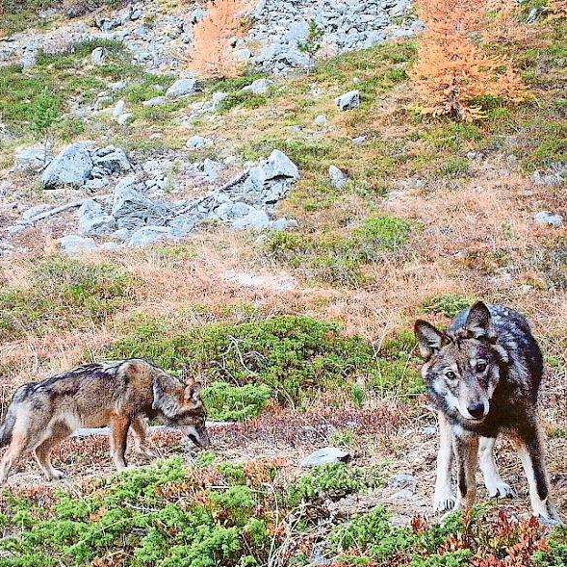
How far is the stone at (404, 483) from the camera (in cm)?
509.0
